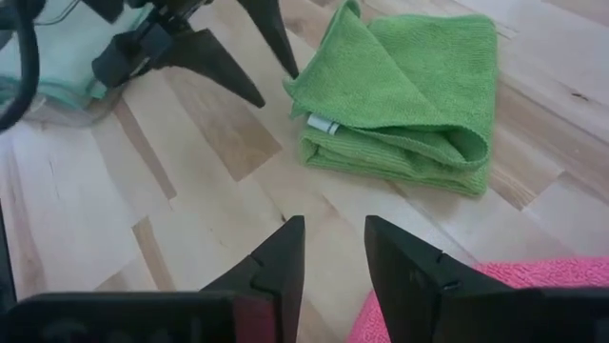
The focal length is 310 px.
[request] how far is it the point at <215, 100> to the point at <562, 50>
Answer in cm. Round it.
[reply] 29
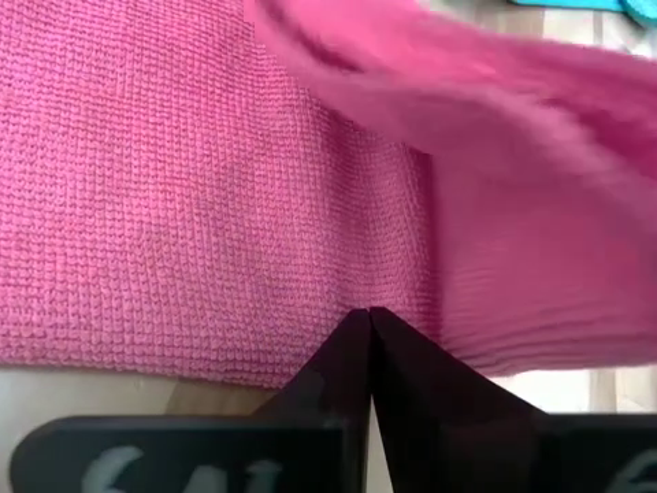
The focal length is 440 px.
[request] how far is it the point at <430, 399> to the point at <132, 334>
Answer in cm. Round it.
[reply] 5
